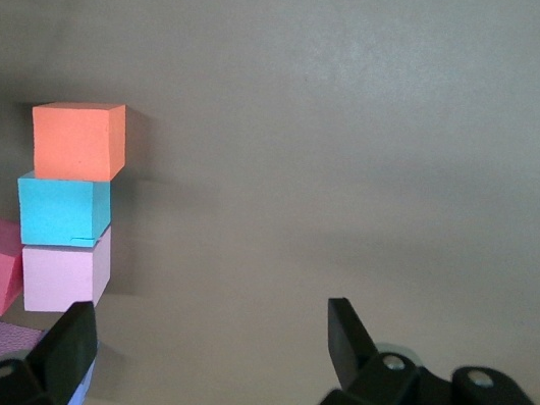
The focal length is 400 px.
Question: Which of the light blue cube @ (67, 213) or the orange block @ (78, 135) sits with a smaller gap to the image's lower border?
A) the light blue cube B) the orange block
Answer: A

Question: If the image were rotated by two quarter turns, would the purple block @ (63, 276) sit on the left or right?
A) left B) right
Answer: B

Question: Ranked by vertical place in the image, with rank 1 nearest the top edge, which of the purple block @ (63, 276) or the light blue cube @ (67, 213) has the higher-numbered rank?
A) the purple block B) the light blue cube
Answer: A

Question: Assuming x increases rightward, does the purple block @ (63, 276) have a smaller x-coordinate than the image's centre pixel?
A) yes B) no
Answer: A

